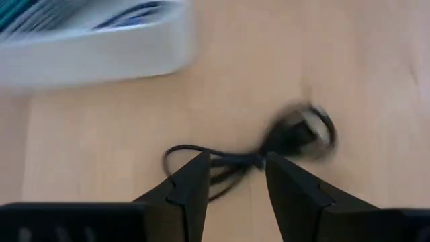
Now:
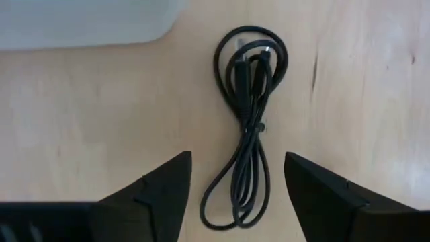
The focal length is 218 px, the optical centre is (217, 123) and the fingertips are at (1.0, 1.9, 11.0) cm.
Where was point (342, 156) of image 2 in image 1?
[356, 177]
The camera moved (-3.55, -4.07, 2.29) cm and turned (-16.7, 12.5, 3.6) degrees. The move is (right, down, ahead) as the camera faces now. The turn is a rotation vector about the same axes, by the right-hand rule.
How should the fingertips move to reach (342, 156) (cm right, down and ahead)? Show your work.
Match in image 1: (356, 177)
Lens distortion: small
Corrected for the turn = (356, 177) rotated by (16.7, -12.5, -3.6) degrees = (295, 104)
Parallax in y = 104 - 156 = -52 px
Pixels from centre = 104 - 123 = -19 px
Depth = (focal length · move down - pixels from centre · move ahead) / parallax = (218 · (-4.07) - (-19) · 2.29) / (-52) = (-887.26 - (-43.51)) / (-52) = -843.75 / (-52) = 16.2 cm
Right of the camera = (x - centre x) · depth / focal length = (342 - 217) · 16.2 / 218 = 9.3 cm
Down from the camera = (y - centre y) · depth / focal length = (156 - 123) · 16.2 / 218 = 2.5 cm
From the fingertips = (right, down, depth) - fingertips = (9.3, 2.5, 16.2) - (1.0, 1.9, 11.0) = (8.3, 0.6, 5.2) cm
Would closing now pinch that exact spot? no
